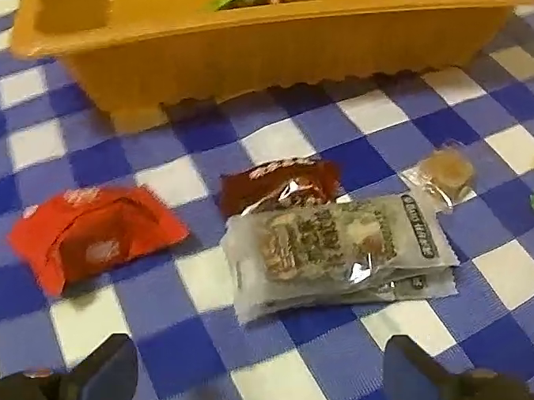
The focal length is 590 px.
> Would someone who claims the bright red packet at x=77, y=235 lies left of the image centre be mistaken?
no
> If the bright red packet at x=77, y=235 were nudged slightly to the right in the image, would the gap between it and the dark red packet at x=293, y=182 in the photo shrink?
yes
